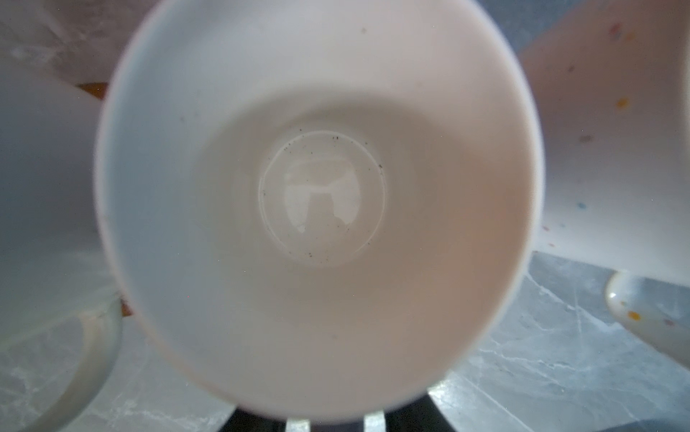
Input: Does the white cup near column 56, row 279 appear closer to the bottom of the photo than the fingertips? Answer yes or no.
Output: no
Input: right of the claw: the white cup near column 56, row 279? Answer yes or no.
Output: no
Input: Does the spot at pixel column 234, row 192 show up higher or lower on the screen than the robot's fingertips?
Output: higher
